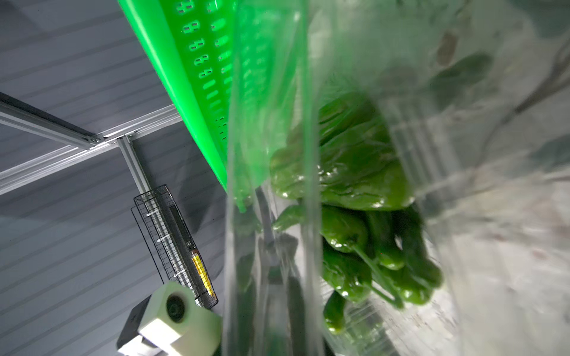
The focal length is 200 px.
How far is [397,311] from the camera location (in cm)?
19.4

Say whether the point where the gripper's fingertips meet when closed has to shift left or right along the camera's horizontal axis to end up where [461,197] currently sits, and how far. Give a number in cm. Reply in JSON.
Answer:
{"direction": "right", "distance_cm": 8.7}

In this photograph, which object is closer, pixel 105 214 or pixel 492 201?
pixel 492 201

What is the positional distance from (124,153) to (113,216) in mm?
204

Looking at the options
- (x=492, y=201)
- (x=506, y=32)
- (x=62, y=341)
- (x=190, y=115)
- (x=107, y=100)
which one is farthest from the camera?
(x=62, y=341)

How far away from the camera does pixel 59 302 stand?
63.9 cm

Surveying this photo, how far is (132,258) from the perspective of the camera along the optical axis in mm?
681

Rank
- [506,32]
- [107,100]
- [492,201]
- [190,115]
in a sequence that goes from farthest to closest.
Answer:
[107,100]
[190,115]
[492,201]
[506,32]

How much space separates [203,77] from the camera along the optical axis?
119 millimetres

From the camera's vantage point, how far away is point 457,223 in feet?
0.333

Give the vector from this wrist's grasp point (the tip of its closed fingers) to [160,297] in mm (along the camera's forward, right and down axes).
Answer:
(61, -91, 40)

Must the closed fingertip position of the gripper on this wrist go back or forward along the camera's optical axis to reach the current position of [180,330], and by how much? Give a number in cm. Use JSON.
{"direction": "forward", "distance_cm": 5.8}

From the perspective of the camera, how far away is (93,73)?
1.504ft

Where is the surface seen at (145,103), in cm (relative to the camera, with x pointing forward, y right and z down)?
(63.8, -41.7, -21.2)

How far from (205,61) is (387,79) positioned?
9.9 centimetres

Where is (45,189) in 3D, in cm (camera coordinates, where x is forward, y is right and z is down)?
(66.2, -76.6, 4.6)

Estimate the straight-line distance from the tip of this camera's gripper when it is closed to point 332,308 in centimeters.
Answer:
8.9

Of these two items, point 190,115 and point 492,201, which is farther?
point 190,115

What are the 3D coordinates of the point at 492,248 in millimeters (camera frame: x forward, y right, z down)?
(91, 99, 31)

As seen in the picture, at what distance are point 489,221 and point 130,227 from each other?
857mm

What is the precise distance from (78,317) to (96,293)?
0.082m

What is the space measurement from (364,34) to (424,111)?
0.049 metres

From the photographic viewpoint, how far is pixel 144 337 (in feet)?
0.496

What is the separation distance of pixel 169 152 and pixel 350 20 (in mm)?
753

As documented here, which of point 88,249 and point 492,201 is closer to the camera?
point 492,201

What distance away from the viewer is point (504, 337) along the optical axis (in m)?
0.104

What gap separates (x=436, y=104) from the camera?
87 mm
